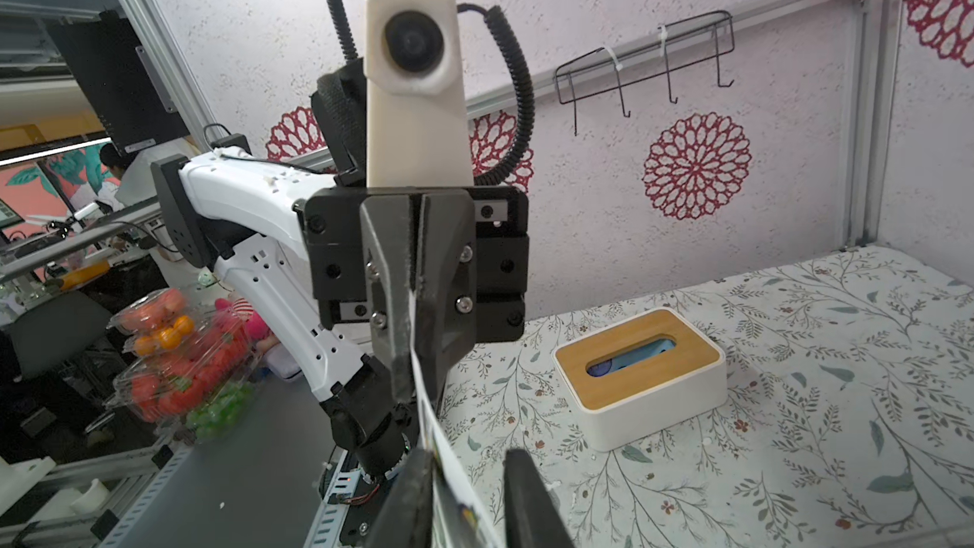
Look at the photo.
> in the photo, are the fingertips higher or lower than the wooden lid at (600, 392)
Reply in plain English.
In the photo, the fingertips appear lower than the wooden lid at (600, 392).
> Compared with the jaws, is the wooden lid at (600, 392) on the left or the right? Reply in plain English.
Right for the wooden lid.
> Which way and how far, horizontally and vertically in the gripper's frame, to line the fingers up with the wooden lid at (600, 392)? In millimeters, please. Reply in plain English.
It's 152 millimeters right and 259 millimeters down.
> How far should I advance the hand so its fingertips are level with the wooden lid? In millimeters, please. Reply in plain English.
283 millimeters from the fingertips.
